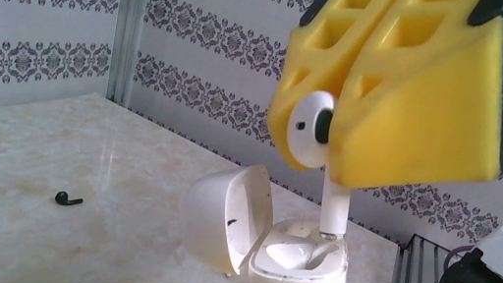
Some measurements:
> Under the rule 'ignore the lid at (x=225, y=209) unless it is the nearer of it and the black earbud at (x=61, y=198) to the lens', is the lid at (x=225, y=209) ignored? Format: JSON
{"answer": "no"}
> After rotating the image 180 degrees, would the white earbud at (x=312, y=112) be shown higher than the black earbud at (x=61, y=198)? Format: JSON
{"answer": "no"}
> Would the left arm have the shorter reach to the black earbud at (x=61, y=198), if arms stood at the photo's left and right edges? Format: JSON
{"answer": "yes"}
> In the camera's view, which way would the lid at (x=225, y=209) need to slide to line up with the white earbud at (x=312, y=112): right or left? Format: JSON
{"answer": "right"}
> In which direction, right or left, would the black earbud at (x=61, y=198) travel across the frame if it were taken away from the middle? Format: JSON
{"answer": "left"}
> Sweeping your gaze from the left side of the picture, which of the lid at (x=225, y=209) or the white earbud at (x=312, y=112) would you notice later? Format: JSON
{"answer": "the white earbud"}
